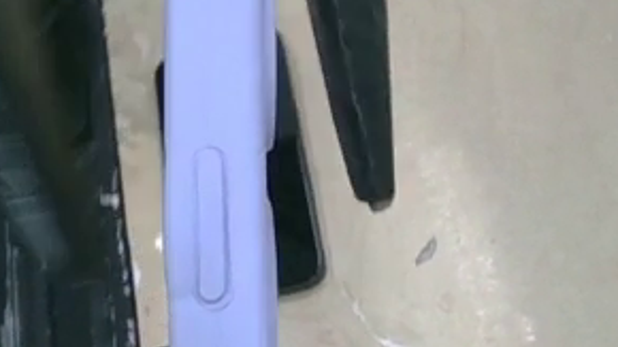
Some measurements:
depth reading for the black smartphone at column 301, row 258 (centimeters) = 43.0
